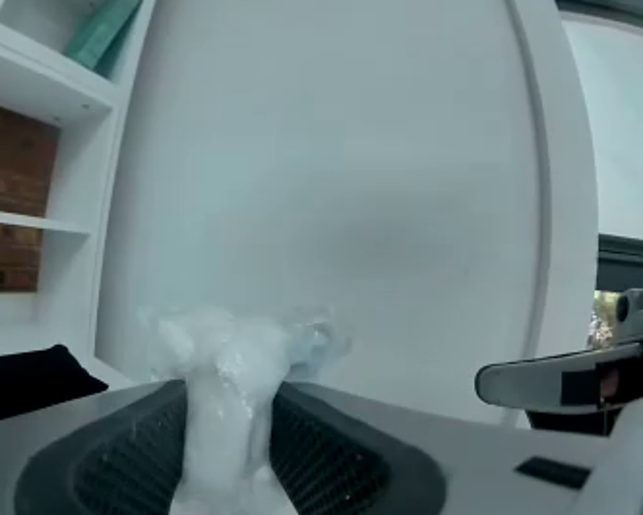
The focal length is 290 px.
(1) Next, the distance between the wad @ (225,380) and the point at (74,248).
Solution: about 21.1 inches
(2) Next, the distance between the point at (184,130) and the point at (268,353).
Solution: about 26.2 inches
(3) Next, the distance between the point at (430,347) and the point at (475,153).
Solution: about 12.5 inches
